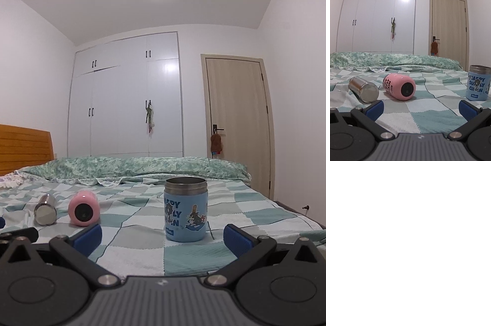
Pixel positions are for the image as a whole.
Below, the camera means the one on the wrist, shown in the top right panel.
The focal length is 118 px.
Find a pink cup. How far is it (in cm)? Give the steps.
Position in the image: (399, 86)
Edges: (396, 98), (402, 74)
Span in the image = √((402 − 396)² + (98 − 74)²) = 25 px
Actual span ≈ 7.8 cm
Depth = focal length × actual span ÷ span in the image = 118 × 7.8 ÷ 25 = 36.8 cm
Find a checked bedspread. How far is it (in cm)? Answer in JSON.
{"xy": [435, 118], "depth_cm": 23.2}
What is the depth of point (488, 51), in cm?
184.4
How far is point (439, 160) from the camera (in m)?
0.043
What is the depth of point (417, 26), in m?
2.255
